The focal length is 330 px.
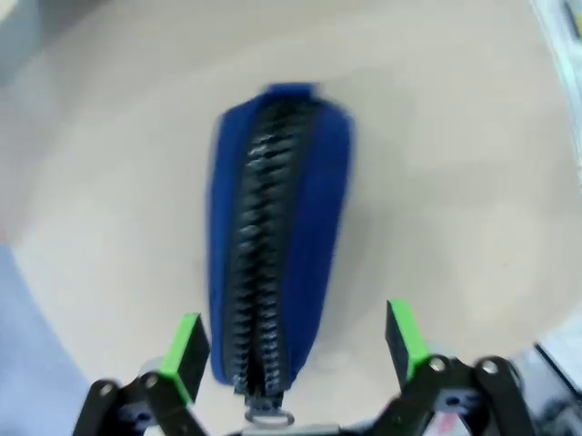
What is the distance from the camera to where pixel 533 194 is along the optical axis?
0.798 ft

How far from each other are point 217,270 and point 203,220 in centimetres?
9.9

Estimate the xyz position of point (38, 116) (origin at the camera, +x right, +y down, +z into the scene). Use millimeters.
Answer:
(-255, -107, 249)

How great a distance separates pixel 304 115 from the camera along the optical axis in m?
0.16

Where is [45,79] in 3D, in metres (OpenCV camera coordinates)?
(-0.246, -0.143, 0.239)

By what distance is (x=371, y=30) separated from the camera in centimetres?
22.0

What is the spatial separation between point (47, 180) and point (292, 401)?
1.110 feet

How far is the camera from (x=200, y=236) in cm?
26.9

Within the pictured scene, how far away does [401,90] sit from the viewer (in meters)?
0.23

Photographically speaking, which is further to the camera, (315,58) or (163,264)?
(163,264)

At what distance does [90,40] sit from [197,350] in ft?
0.93

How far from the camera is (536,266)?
0.26 metres

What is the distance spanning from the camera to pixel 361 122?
23.9 cm

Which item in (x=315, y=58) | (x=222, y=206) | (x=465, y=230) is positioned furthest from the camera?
(x=465, y=230)

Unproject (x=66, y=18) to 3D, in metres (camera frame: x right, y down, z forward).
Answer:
(-0.221, -0.200, 0.222)

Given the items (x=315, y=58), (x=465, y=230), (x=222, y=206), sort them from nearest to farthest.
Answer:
(x=222, y=206) < (x=315, y=58) < (x=465, y=230)

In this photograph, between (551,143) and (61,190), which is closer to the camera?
(551,143)

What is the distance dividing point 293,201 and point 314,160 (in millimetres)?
26

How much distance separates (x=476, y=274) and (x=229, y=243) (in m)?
0.23

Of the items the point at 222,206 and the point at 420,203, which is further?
the point at 420,203

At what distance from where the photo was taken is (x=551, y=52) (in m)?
0.21

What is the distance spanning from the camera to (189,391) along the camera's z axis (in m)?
0.11

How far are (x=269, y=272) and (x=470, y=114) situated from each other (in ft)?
0.67
